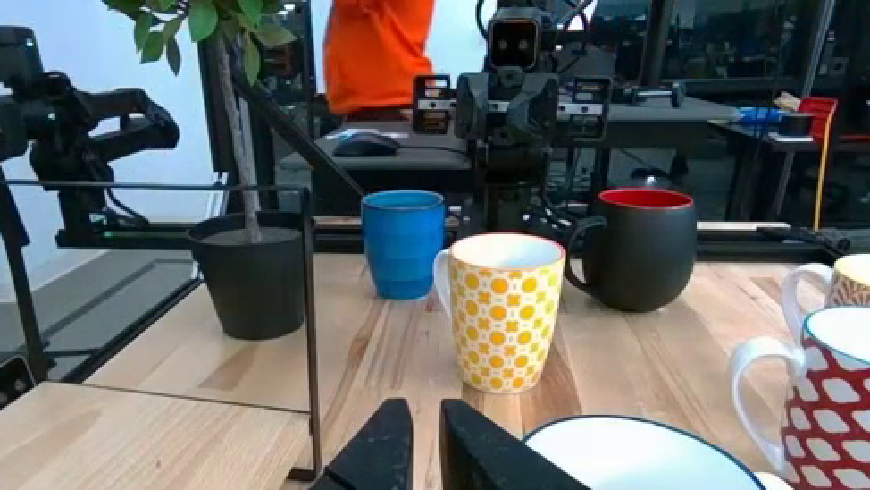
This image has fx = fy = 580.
Once the picture is given a quarter turn to the right, is the yellow-dotted mug at pixel column 497, row 270 positioned higher or lower than the handle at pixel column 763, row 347?

higher

From the camera's view, to catch the yellow-dotted mug at pixel column 497, row 270 before it topples sideways into the handle, put the support on its left or right side?

right

Ranked by vertical place in the image, with rank 1 nearest the top edge, which of the handle or the red-and-white patterned mug at pixel column 851, row 455 has the lower-numbered rank?

the handle

